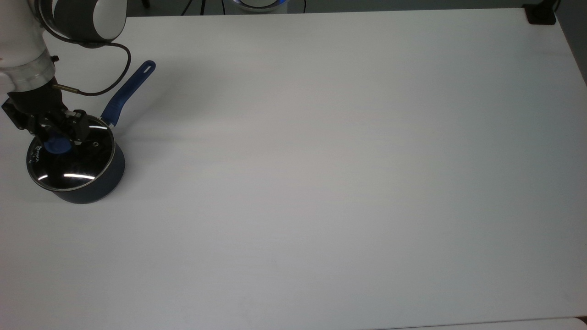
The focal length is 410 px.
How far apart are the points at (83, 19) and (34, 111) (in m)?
0.200
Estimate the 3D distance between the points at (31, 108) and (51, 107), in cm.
2.8
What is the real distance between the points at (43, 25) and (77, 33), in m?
0.092
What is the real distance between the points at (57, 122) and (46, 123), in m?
0.026
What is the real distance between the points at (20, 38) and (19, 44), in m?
0.010
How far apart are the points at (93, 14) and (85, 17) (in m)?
0.011
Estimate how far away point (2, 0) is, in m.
0.527
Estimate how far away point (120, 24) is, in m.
0.607
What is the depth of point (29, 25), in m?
0.575
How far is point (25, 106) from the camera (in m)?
0.655
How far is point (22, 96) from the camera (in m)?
0.637
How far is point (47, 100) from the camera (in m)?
0.664
